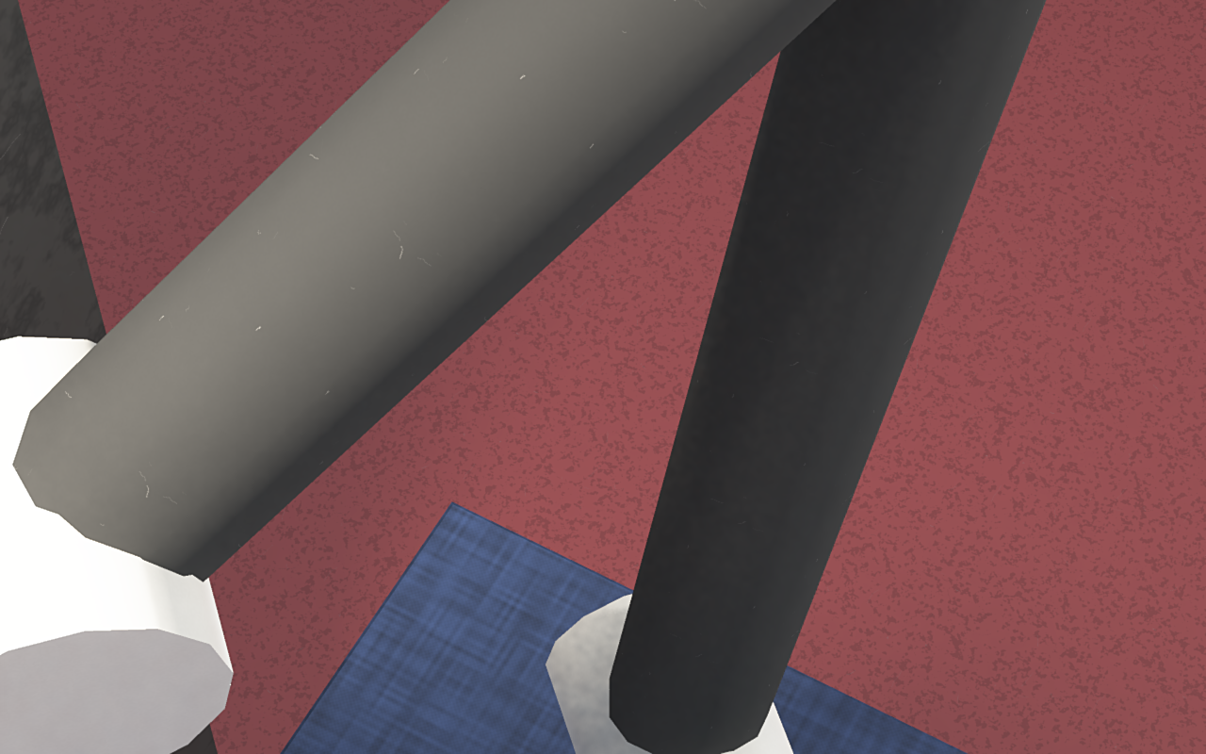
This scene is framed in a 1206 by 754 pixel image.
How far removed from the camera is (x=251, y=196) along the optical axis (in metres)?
0.548

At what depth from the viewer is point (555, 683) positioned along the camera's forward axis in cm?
90.7

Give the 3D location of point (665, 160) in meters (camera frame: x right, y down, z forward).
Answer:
(0.061, -0.210, 2.402)

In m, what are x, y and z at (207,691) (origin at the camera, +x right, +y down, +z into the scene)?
(-0.092, 0.073, 0.576)

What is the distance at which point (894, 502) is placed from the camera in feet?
7.185

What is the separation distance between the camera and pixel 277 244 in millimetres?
535

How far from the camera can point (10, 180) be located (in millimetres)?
1055

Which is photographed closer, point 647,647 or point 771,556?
point 771,556

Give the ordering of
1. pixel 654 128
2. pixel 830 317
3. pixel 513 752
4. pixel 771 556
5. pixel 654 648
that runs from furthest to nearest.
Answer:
pixel 513 752 → pixel 654 648 → pixel 771 556 → pixel 830 317 → pixel 654 128

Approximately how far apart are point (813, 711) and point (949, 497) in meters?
1.150

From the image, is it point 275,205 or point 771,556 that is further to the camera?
point 771,556

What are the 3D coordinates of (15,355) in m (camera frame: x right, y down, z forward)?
(-0.137, -0.005, 0.576)

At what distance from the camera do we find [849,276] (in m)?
0.637

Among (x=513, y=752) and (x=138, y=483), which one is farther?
(x=513, y=752)

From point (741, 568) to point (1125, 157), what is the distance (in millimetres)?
1744

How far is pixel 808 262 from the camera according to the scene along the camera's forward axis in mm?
637

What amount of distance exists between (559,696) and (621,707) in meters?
0.050

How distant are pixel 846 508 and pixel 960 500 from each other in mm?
1466

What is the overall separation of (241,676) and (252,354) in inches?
62.44

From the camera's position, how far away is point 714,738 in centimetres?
84.4

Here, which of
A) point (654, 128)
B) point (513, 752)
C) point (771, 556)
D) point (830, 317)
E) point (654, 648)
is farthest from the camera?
point (513, 752)

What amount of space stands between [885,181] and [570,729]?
35.0 cm

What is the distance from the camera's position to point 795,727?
3.482 feet
